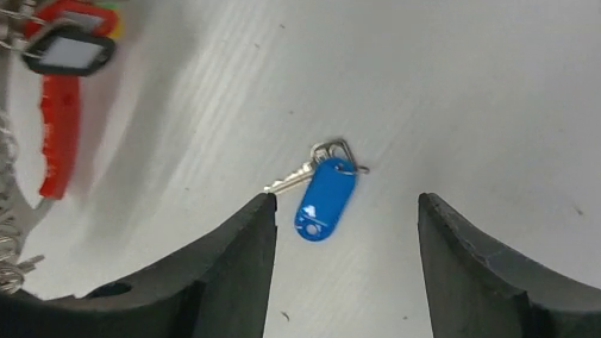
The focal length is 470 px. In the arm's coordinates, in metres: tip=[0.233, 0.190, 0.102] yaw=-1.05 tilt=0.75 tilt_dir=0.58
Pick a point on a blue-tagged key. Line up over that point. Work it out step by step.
Blue-tagged key: at (323, 200)
Spot straight below the gripper: (360, 156)
Gap right in the picture ≈ -0.019 m
Gap up in the picture ≈ -0.023 m
Picture right, in the arm's axes = (cos(yaw), sin(yaw)) = (cos(-1.05), sin(-1.05)) = (0.498, -0.867)
Picture up, in the arm's axes = (-sin(yaw), cos(yaw)) = (0.867, 0.498)
Move = gap right × picture right + gap up × picture up = -0.019 × (0.498, -0.867) + (-0.023) × (0.867, 0.498) = (-0.029, 0.005) m
Target = tip + move = (0.233, 0.190) + (-0.029, 0.005) = (0.204, 0.195) m
Length of the move = √((-0.029)² + 0.005²) = 0.029 m
Lined up before moving (within 0.02 m)? 0.029 ≥ 0.02, so no
